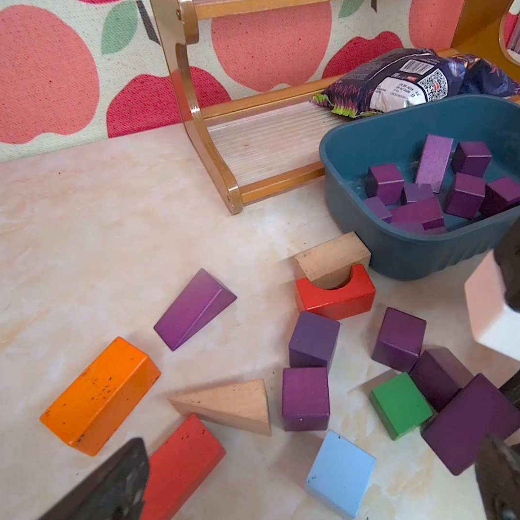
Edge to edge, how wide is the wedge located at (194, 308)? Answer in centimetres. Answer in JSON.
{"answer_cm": 3.1}
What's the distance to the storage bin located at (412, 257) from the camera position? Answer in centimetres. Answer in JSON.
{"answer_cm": 25.5}
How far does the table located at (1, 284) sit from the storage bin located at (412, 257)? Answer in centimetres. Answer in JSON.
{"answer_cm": 35.1}
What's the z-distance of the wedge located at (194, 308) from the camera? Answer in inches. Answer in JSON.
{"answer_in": 10.0}
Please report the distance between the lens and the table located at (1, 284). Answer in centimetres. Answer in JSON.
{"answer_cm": 28.3}
